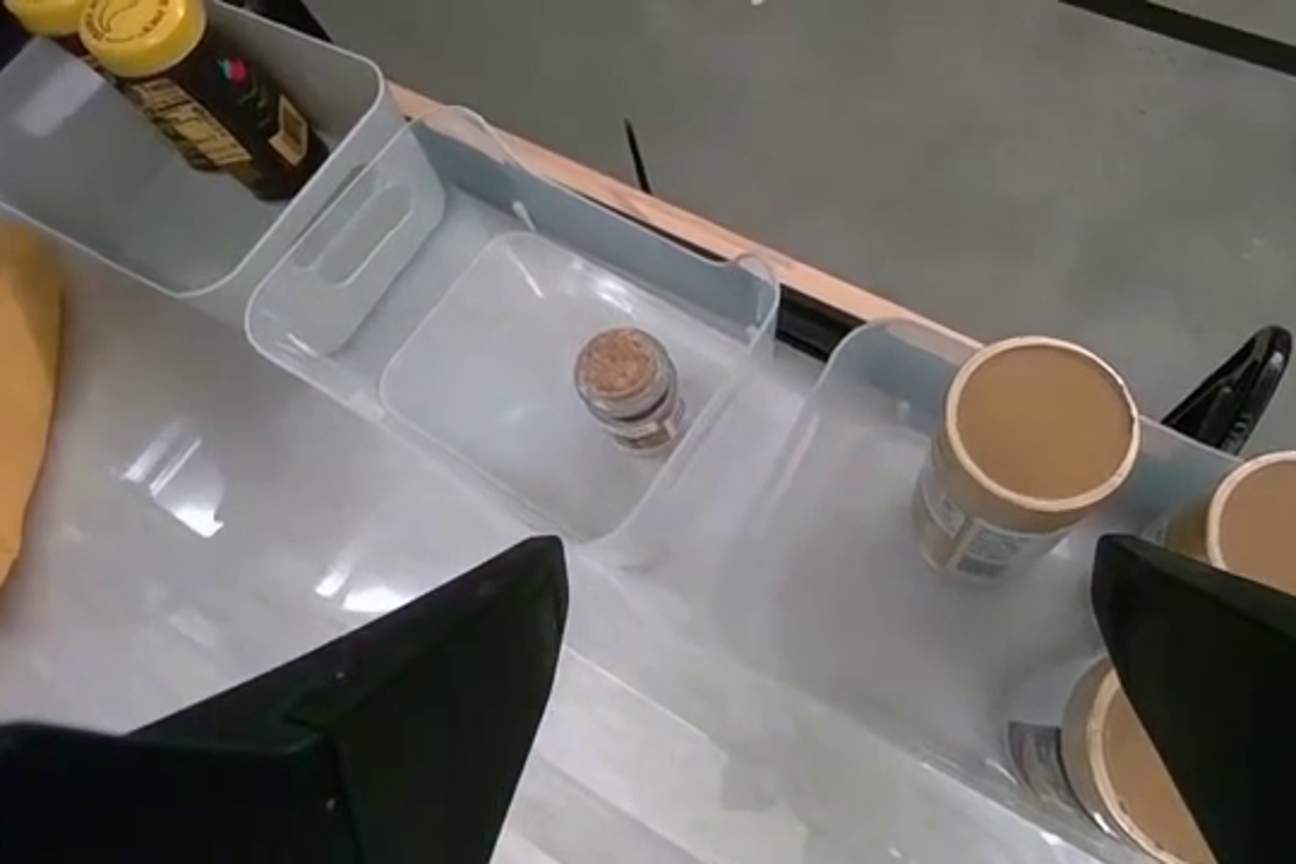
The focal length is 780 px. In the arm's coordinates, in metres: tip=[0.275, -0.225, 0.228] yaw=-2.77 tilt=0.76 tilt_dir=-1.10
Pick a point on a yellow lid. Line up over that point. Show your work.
Yellow lid: at (152, 46)
Spot straight below the gripper: (845, 698)
Gap right in the picture ~ -0.299 m
Gap up in the picture ~ 0.270 m
Picture right, in the arm's axes = (cos(yaw), sin(yaw)) = (cos(-2.77), sin(-2.77)) = (-0.932, -0.363)
Picture up, in the arm's axes = (-sin(yaw), cos(yaw)) = (0.363, -0.932)
Move = gap right * picture right + gap up * picture up = -0.299 * (-0.932, -0.363) + 0.270 * (0.363, -0.932) = (0.377, -0.143) m
Goal = tip + move = (0.275, -0.225) + (0.377, -0.143) = (0.652, -0.368) m
Distance to move = sqrt(0.377**2 + (-0.143)**2) = 0.403 m
Already lined up (within 0.02 m)? 0.403 >= 0.02, so no
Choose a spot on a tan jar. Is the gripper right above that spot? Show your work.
Tan jar: at (1035, 442)
Spot straight below the gripper: (845, 698)
Gap right in the picture ~ 0.062 m
Gap up in the picture ~ 0.068 m
Picture right, in the arm's axes = (cos(yaw), sin(yaw)) = (cos(-2.77), sin(-2.77)) = (-0.932, -0.363)
Picture up, in the arm's axes = (-sin(yaw), cos(yaw)) = (0.363, -0.932)
Move = gap right * picture right + gap up * picture up = 0.062 * (-0.932, -0.363) + 0.068 * (0.363, -0.932) = (-0.033, -0.086) m
Goal = tip + move = (0.275, -0.225) + (-0.033, -0.086) = (0.242, -0.311) m
Distance to move = sqrt((-0.033)**2 + (-0.086)**2) = 0.092 m
Lined up (within 0.02 m)? 0.092 >= 0.02, so no
